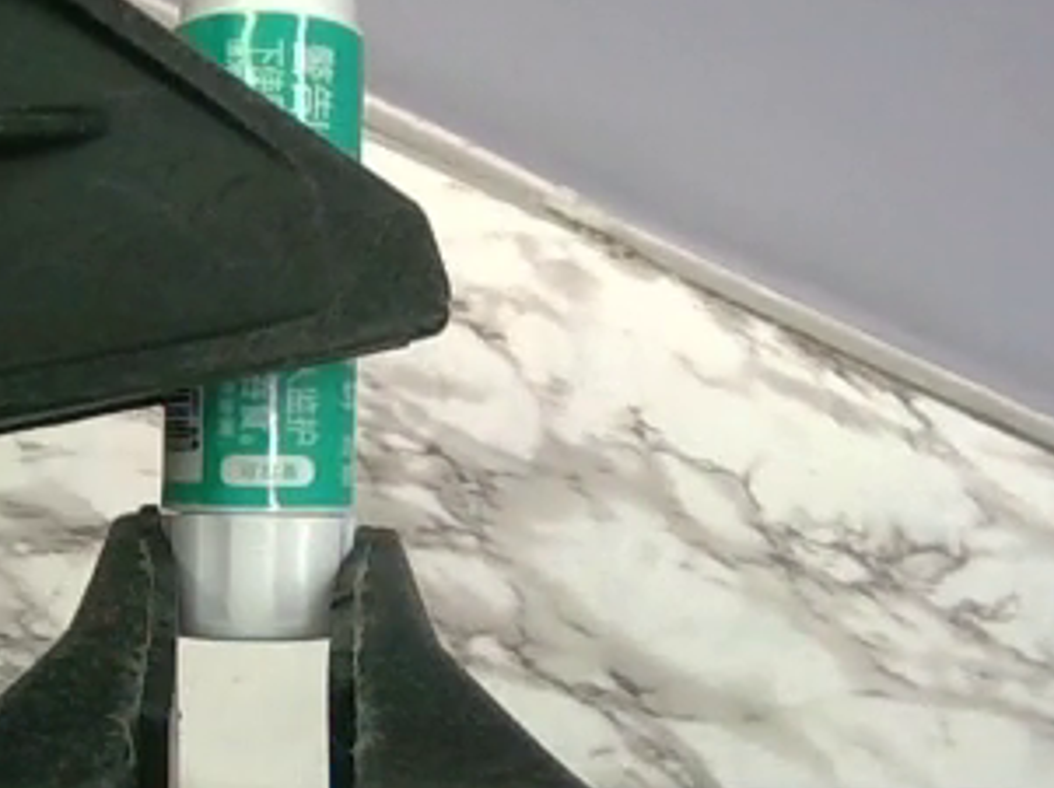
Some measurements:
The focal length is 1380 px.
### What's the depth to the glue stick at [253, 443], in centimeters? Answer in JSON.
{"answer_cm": 12.9}

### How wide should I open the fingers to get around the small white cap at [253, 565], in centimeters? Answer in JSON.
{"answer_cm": 1.5}

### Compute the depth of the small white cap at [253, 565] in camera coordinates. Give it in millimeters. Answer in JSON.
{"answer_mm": 129}

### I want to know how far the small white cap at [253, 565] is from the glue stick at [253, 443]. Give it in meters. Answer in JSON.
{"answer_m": 0.011}

